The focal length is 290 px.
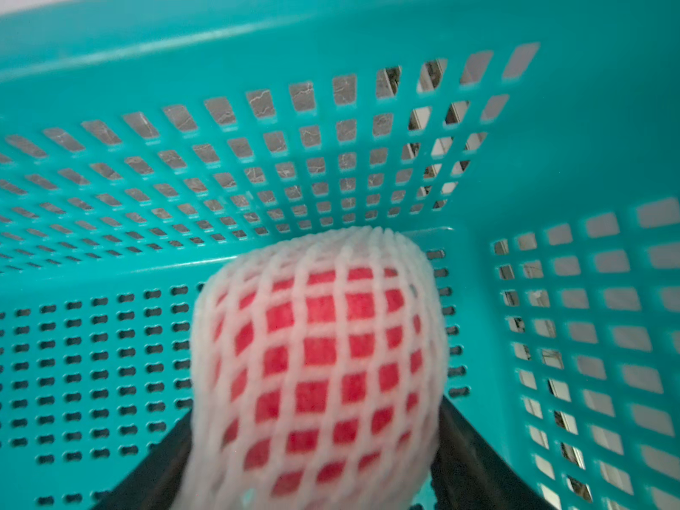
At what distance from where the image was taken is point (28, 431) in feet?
0.461

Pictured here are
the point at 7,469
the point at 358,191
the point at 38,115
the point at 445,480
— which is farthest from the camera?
the point at 7,469

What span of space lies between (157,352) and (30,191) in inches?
3.62

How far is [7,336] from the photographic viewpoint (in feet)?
0.479

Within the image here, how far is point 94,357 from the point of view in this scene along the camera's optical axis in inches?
5.81

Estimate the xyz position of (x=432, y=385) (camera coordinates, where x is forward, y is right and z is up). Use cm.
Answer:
(8.1, 2.5, -3.3)

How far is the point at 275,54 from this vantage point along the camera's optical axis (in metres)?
0.059

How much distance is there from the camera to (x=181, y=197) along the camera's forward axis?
0.325 ft

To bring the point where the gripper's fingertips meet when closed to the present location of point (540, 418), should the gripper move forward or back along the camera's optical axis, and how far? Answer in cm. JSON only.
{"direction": "forward", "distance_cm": 3.0}

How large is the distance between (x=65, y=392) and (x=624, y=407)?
0.784 feet

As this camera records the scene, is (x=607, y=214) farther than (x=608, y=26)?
Yes

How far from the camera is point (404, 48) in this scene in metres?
0.063

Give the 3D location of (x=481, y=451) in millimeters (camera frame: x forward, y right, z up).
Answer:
(71, 33, -43)

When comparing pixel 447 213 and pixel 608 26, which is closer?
pixel 608 26

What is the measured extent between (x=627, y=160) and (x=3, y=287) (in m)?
0.278

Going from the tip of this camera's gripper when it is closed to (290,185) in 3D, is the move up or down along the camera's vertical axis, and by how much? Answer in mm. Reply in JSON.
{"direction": "up", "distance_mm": 72}

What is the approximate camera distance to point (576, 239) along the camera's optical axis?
10.3cm

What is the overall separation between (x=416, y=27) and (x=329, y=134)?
0.032 m

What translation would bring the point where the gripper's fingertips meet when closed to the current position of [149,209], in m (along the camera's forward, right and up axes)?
(0.006, -0.065, 0.064)

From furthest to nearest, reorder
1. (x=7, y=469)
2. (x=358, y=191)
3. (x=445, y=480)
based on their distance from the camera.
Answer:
1. (x=7, y=469)
2. (x=358, y=191)
3. (x=445, y=480)

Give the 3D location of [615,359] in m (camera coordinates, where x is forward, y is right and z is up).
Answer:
(0.096, 0.085, -0.030)

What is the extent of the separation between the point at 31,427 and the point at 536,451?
24.6 centimetres

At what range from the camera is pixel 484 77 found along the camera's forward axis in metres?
0.073

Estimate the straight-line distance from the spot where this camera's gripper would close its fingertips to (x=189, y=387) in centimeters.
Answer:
8.8

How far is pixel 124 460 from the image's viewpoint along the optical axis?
0.139 metres

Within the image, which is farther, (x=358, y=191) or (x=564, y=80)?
(x=358, y=191)

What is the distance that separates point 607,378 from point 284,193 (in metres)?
0.122
